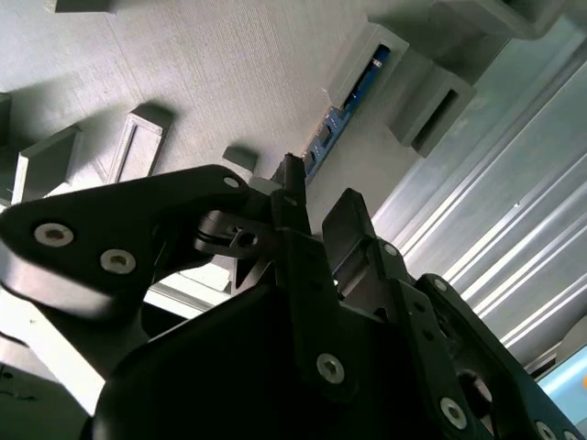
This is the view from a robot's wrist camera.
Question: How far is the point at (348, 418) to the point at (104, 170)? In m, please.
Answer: 0.18

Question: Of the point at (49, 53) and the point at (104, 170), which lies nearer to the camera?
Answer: point at (49, 53)

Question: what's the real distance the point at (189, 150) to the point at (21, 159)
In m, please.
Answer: 0.07

